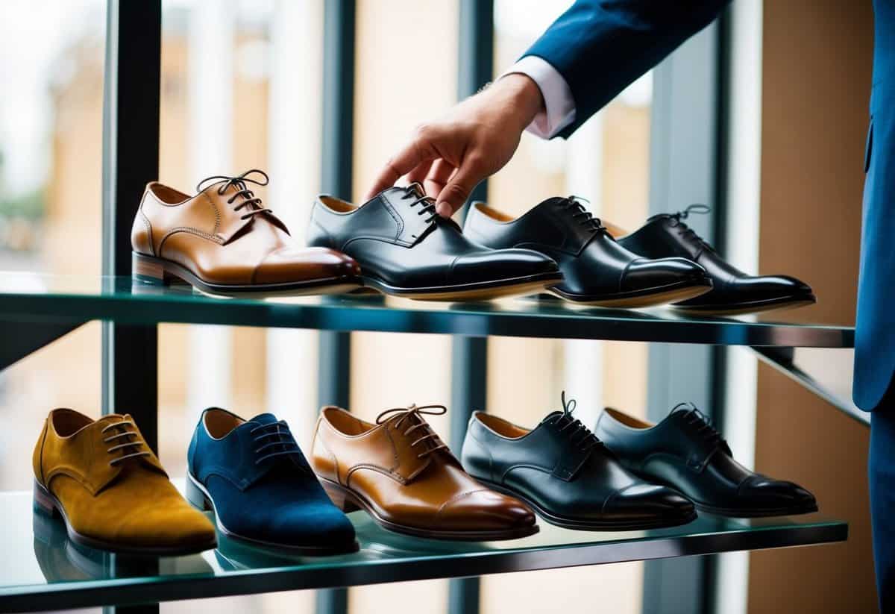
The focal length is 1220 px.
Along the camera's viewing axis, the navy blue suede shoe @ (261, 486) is 134.3 centimeters out.
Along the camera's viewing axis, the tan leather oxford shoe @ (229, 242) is 129.0 centimeters out.
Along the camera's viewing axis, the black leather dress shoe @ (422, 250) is 132.9 centimeters out.
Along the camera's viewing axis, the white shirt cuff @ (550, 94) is 146.9 centimeters out.
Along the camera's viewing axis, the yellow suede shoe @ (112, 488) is 129.9 centimeters out.
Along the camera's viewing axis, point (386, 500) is 139.2 centimeters out.
